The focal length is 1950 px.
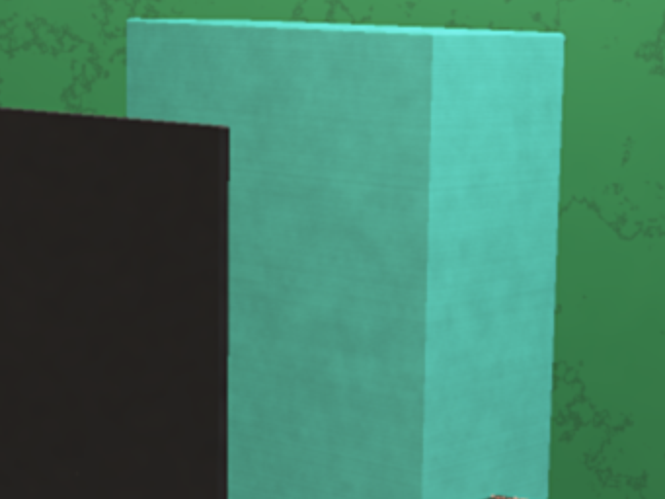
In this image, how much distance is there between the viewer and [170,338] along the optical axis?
3.537 ft

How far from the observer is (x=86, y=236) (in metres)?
1.114

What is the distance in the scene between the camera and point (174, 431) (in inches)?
42.63

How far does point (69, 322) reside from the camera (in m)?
1.130

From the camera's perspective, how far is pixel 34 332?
3.772ft

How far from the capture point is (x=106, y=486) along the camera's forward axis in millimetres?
1122
